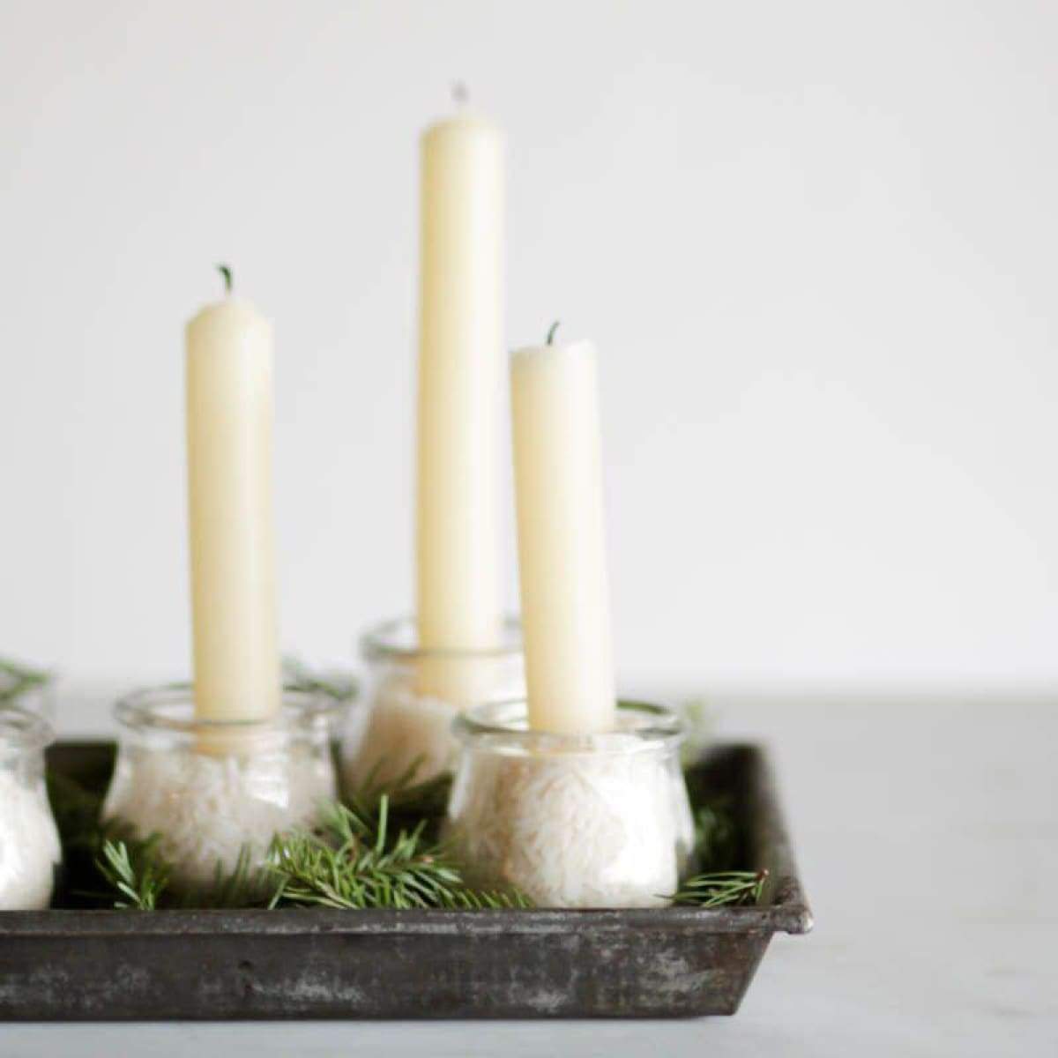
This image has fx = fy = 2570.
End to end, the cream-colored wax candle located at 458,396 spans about 17 centimetres.
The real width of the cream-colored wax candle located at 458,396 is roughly 2 centimetres.
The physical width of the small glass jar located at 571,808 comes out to 6 centimetres.
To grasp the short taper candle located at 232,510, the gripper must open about 2 centimetres.
